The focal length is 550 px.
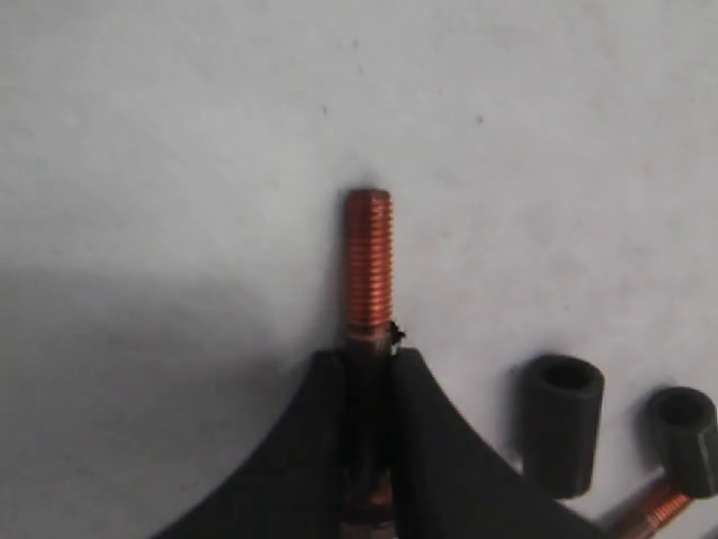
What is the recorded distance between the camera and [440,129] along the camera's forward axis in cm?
10.8

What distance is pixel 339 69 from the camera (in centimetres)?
9.8

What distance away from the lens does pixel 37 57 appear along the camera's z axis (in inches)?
3.29

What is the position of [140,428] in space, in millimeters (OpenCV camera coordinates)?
(-43, 35, 108)

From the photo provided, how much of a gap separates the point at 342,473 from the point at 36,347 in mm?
60

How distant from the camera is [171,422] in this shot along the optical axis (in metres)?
0.11

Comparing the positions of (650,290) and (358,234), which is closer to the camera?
(358,234)

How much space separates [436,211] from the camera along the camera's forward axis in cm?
11.4

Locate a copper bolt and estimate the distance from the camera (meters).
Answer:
(367,261), 0.104 meters

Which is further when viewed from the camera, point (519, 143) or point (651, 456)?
point (651, 456)

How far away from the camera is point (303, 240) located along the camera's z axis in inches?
4.18

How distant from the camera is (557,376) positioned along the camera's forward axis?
5.25 inches

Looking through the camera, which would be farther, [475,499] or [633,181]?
[633,181]

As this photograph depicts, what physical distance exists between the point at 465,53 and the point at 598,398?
8.1cm

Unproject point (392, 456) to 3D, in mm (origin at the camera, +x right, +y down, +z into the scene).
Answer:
(6, 44, 116)

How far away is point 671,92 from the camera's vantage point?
0.405ft
